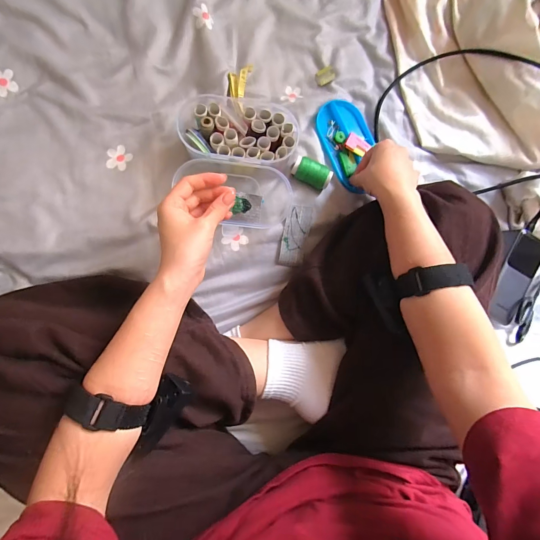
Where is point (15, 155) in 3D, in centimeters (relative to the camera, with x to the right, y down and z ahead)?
(-32.7, -14.6, 40.7)

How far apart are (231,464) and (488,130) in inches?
22.01

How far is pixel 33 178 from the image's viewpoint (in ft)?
1.332

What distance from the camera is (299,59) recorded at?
0.479 metres

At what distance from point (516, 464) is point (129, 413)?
0.924 feet

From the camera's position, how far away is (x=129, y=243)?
1.357 ft

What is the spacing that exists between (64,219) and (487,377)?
0.487 meters

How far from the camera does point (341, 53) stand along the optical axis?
19.01 inches

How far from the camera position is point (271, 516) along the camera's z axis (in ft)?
0.993

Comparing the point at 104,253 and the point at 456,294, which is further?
the point at 104,253

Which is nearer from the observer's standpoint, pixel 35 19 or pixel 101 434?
pixel 101 434

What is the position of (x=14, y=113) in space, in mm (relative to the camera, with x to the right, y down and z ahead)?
(-337, -206, 417)

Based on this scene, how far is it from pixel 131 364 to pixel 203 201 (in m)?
0.179

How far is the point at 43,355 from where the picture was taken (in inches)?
11.14

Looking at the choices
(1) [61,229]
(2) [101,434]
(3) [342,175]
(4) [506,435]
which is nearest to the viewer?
(4) [506,435]

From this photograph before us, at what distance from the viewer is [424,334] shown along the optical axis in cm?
29.2

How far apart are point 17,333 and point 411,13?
643 millimetres

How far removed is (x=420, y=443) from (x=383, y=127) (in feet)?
1.377

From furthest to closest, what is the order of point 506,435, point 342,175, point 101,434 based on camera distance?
point 342,175 > point 101,434 > point 506,435

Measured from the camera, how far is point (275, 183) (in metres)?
0.441

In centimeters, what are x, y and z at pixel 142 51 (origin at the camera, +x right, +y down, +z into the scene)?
(-17.5, -30.1, 43.6)

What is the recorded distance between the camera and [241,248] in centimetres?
42.9
